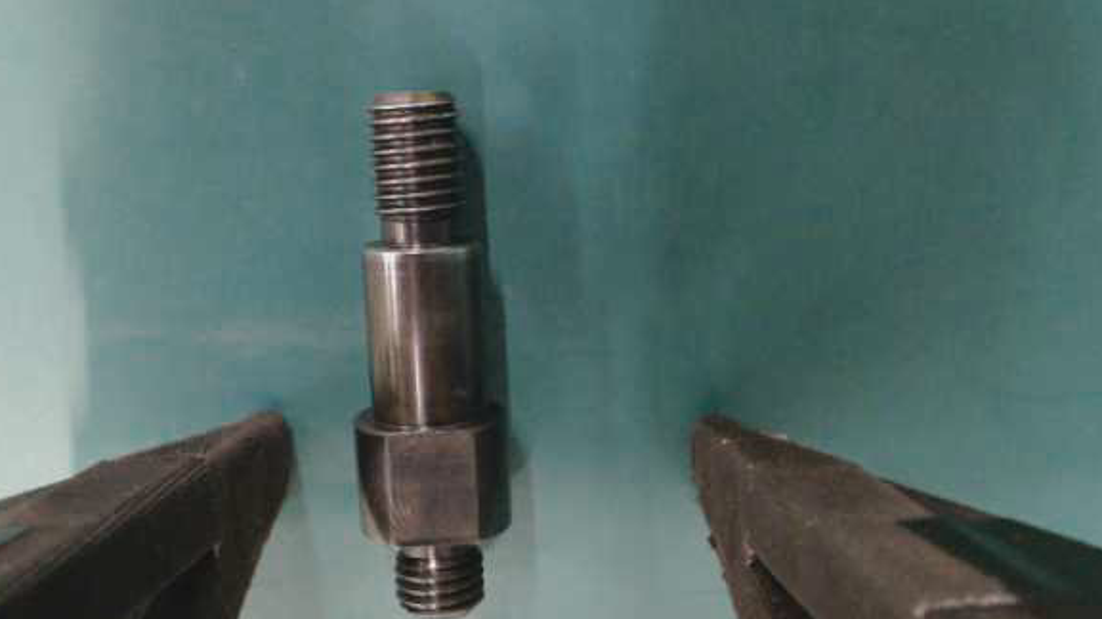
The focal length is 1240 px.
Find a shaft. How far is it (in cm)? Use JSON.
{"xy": [424, 356], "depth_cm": 14.9}
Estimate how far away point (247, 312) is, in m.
0.16
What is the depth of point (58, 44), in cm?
14.5
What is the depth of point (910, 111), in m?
0.16
